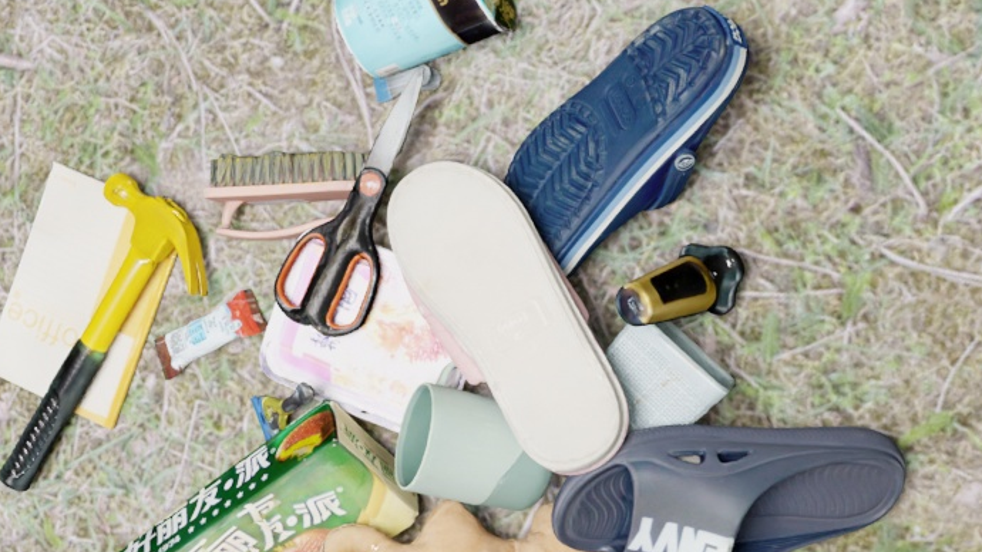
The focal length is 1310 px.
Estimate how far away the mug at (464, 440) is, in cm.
101.0
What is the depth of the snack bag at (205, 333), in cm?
114.5
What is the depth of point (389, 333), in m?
1.054
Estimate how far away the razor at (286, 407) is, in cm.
108.4
